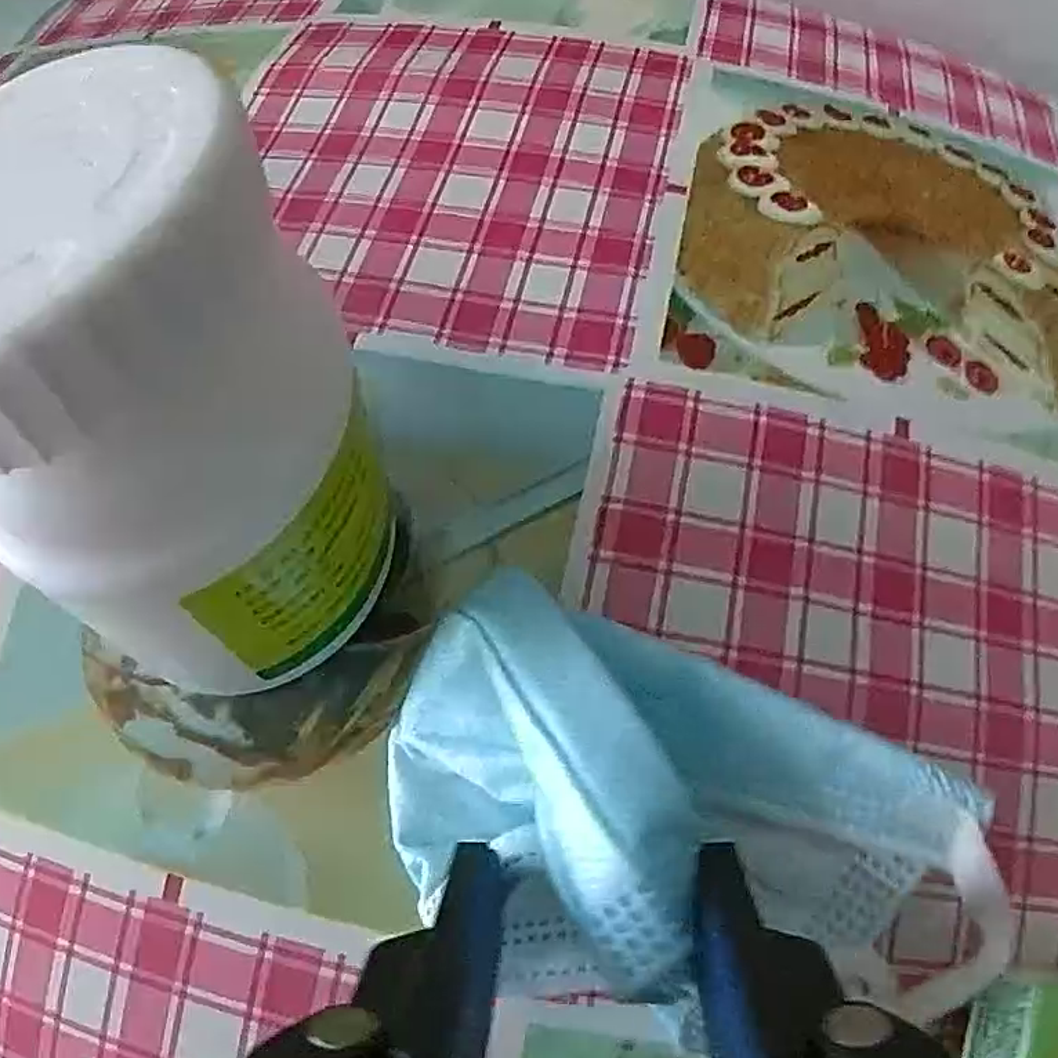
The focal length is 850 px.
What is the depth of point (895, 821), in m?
0.125
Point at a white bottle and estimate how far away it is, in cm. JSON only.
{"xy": [72, 299], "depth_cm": 5.7}
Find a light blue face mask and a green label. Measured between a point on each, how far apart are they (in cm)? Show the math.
Light blue face mask: pixel (562, 741), depth ≈ 11.7 cm
Green label: pixel (279, 609), depth ≈ 11.7 cm
Gap in the image plane ≈ 4.5 cm
Depth gap = 11.7 − 11.7 = 0.0 cm
Straight-line distance = √(gap in the image plane² + depth gap²) = √(4.5² + 0.0²) = 4.5 cm
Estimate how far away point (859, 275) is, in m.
0.186
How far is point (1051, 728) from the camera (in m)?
0.155
